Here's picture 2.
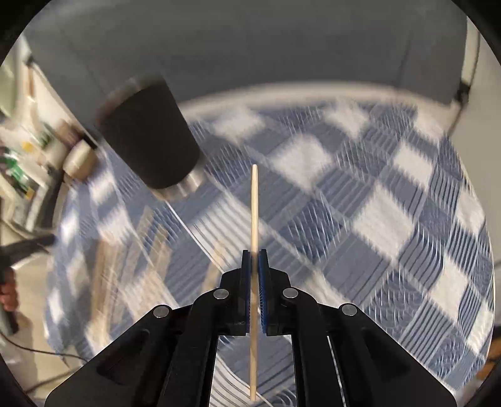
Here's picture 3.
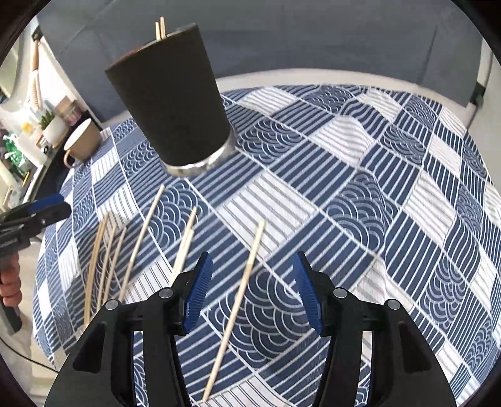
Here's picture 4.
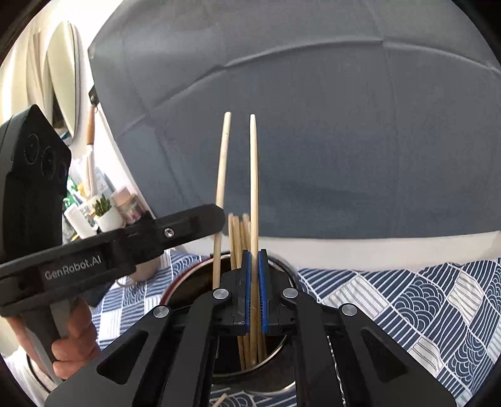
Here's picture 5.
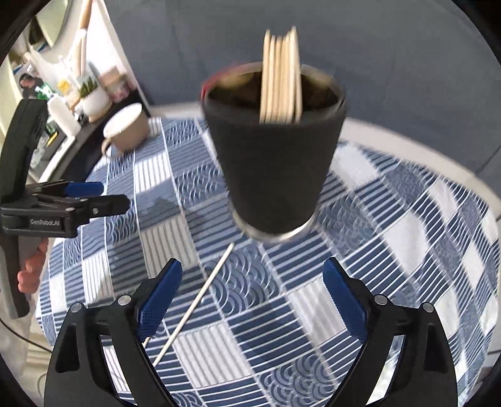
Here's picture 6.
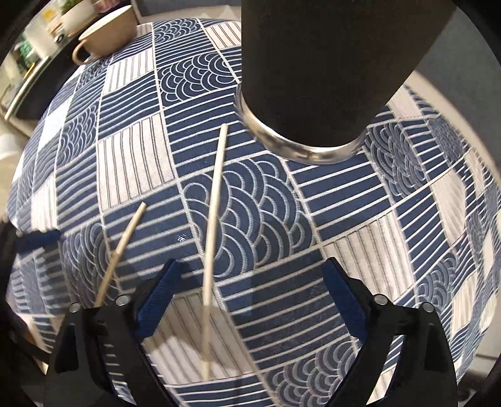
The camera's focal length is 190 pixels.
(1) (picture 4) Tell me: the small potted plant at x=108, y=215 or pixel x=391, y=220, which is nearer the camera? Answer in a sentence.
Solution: That's pixel x=391, y=220.
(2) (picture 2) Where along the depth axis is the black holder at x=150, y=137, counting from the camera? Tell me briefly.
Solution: Approximately 19.1cm.
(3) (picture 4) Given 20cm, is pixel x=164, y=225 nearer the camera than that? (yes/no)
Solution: Yes.
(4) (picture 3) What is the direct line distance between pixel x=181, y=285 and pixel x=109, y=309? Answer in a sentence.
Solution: That's roughly 3.8cm.
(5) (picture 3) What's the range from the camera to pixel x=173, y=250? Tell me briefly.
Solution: 18.9cm.
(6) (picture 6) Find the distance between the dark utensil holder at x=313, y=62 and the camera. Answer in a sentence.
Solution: The depth is 6.2cm.
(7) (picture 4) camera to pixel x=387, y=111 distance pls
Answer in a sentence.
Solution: I'd say 16.7cm.
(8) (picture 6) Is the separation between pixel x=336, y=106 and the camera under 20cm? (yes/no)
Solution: Yes.
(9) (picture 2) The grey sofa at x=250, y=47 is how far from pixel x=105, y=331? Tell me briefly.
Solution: Close to 56.8cm.
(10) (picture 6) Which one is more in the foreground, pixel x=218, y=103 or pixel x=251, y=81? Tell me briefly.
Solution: Pixel x=251, y=81, by the look of it.
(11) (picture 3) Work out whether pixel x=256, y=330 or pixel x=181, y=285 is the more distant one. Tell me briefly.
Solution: Pixel x=256, y=330, by depth.
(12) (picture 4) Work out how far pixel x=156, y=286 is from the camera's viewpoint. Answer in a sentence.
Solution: I'd estimate 35.8cm.
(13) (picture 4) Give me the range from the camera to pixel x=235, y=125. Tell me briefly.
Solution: Approximately 26.3cm.
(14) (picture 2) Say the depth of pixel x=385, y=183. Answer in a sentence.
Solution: The depth is 21.9cm.
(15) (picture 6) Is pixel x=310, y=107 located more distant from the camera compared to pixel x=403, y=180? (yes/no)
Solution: No.
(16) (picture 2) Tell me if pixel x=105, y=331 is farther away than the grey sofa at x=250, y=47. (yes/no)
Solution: No.
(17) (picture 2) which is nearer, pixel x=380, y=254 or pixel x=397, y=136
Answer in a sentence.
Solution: That would be pixel x=380, y=254.
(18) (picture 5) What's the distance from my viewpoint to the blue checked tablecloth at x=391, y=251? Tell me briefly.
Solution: 20.0cm.
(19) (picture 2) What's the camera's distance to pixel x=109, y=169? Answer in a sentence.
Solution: It's about 36.7cm away.
